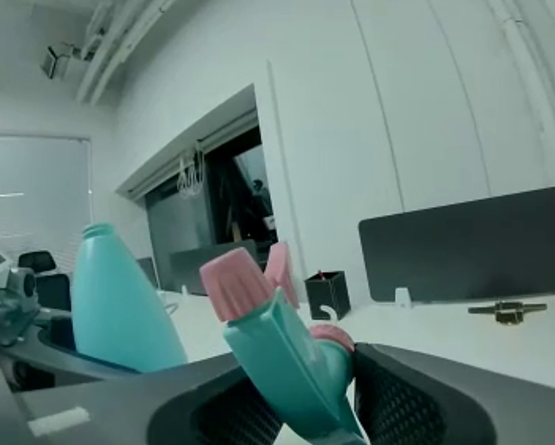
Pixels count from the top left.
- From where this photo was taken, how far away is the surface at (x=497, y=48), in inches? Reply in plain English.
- The camera is separated from the surface at (x=497, y=48) by 18.6in.
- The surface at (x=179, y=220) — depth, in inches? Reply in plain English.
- From the viewpoint of this photo, the surface at (x=179, y=220) is 84.4in away.
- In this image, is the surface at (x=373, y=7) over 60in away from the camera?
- no
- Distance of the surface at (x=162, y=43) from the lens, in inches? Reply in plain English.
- The camera is separated from the surface at (x=162, y=43) by 67.1in.
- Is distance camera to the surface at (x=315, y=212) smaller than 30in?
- no
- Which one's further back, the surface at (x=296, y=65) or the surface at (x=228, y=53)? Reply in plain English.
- Depth comparison of the surface at (x=296, y=65) and the surface at (x=228, y=53): the farther is the surface at (x=228, y=53).
